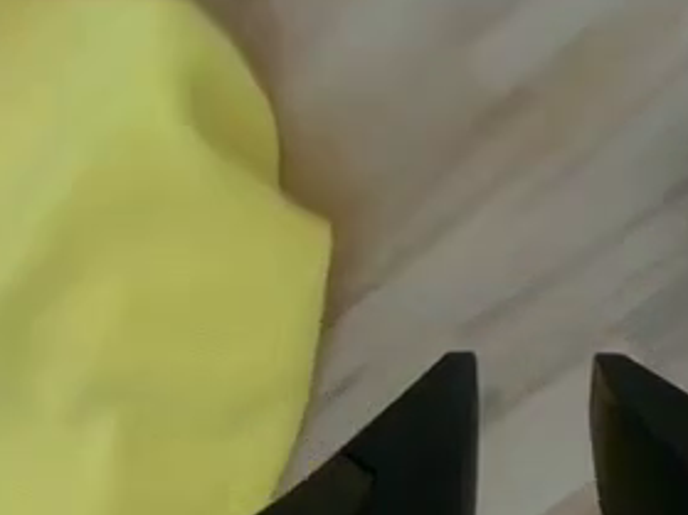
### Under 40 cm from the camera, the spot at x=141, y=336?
yes

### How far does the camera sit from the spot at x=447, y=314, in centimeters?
30.7 cm

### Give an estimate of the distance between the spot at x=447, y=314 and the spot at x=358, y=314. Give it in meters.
0.035 m

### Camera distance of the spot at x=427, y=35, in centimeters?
29.0 cm

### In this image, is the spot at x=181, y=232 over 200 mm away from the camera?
yes

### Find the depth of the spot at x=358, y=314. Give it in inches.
12.4 in

